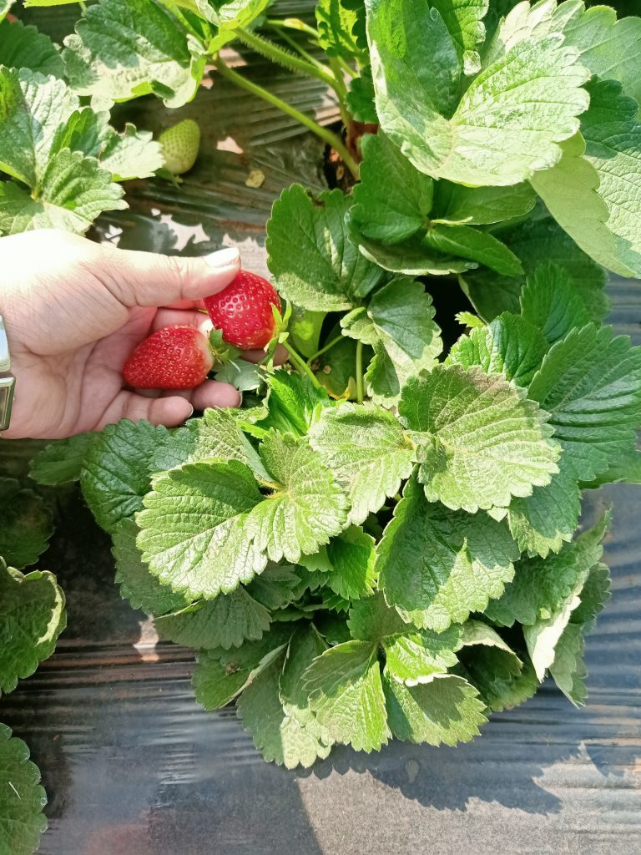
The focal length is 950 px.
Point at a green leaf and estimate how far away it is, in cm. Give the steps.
Pixel: (237, 518)
Endpoints: (141, 548), (335, 486)
Size in pixels = √((335 - 141)² + (548 - 486)²) = 204 px
Physical size ≈ 8.3 cm
Distance from the camera = focal length × physical size / size in pixels = 950 × 8.3 / 204 = 38.7 cm
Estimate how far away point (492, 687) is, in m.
0.433
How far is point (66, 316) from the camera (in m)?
0.415
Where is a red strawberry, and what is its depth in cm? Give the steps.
Pixel: (169, 360)
Endpoints: (122, 374), (209, 349)
Size in pixels = √((209 - 122)² + (374 - 349)²) = 91 px
Physical size ≈ 4.1 cm
Distance from the camera = focal length × physical size / size in pixels = 950 × 4.1 / 91 = 42.8 cm
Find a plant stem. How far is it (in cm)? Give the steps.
Pixel: (290, 113)
Endpoints: (217, 60), (357, 164)
Size in pixels = √((357 - 217)² + (164 - 60)²) = 174 px
Physical size ≈ 8.8 cm
Distance from the camera = focal length × physical size / size in pixels = 950 × 8.8 / 174 = 48.0 cm
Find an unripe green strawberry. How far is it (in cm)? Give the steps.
Pixel: (180, 146)
Endpoints: (174, 174), (186, 118)
Size in pixels = √((186 - 174)² + (174 - 118)²) = 57 px
Physical size ≈ 2.9 cm
Distance from the camera = focal length × physical size / size in pixels = 950 × 2.9 / 57 = 48.3 cm
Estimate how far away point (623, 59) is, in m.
0.367
